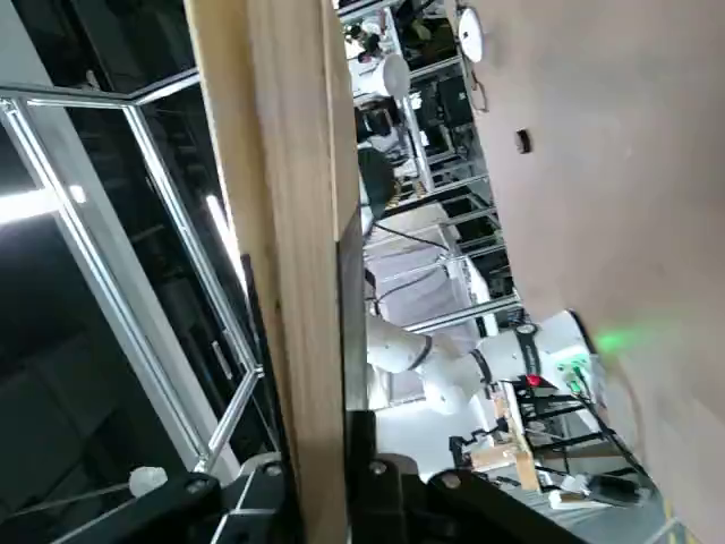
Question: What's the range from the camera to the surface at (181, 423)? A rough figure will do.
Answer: 131 cm

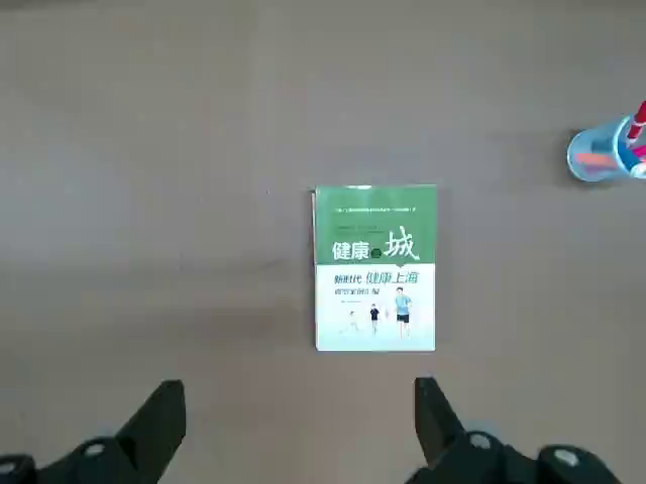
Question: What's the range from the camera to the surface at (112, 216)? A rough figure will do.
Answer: 59 cm

